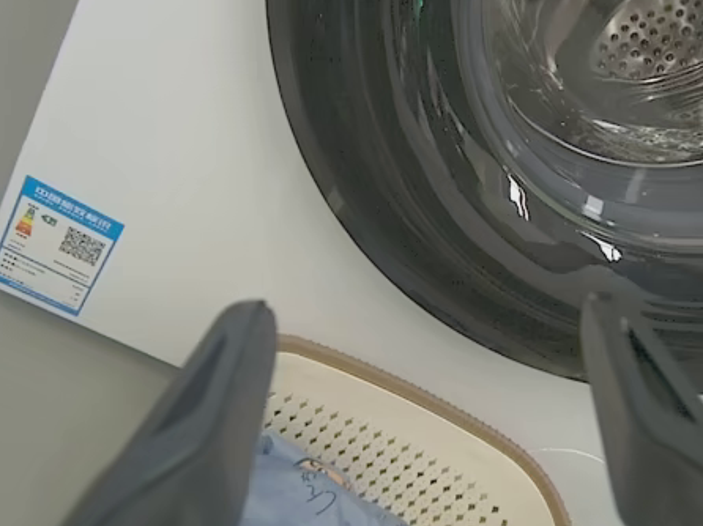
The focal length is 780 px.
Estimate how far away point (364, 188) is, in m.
0.438
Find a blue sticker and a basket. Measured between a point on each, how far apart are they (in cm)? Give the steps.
Blue sticker: pixel (48, 263), depth ≈ 52.5 cm
Basket: pixel (426, 460), depth ≈ 58.7 cm
Offset across the image ≈ 29.8 cm
Depth offset = 58.7 - 52.5 = 6.2 cm
Straight-line distance = sqrt(offset across the image^2 + depth offset^2) = sqrt(29.8^2 + 6.2^2) = 30.4 cm
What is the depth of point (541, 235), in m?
0.464
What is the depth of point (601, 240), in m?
0.491
